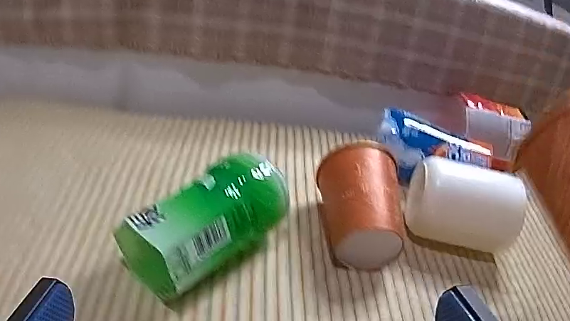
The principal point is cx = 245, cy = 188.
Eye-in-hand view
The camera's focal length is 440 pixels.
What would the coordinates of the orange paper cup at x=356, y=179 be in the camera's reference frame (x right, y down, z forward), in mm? (81, 12, 327)
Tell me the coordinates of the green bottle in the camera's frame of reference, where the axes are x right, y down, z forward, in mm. (-32, 41, 266)
